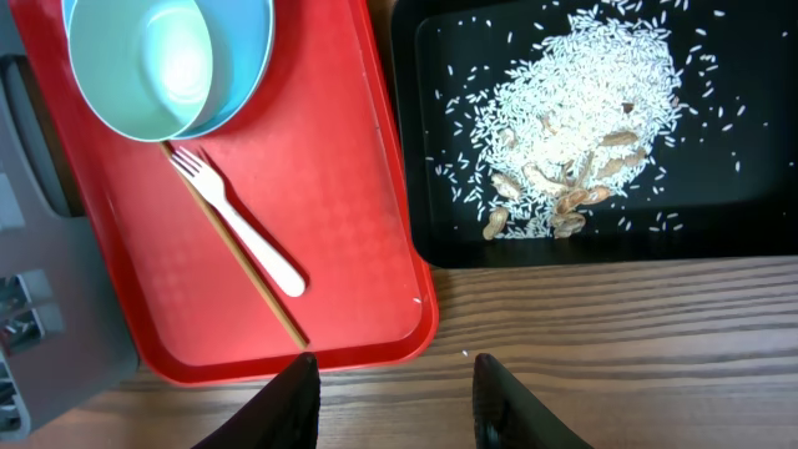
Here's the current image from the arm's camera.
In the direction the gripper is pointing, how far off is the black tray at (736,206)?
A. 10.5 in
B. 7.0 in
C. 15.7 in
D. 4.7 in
B
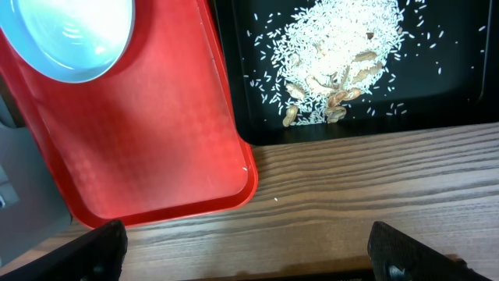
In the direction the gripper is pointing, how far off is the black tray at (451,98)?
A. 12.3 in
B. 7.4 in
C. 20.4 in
B
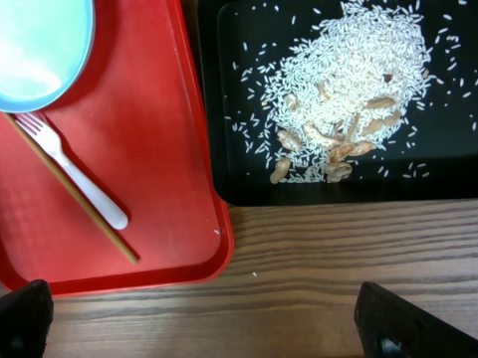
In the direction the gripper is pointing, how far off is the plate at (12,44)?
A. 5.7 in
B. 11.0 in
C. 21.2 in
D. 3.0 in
B
